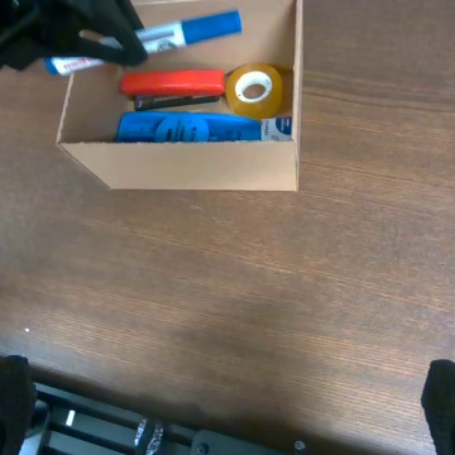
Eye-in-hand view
wrist-cam gripper alignment to the close tape roll = right: 2 centimetres / up: 1 centimetre
gripper tip distance to the blue-capped white marker at (178, 33) = 25 centimetres
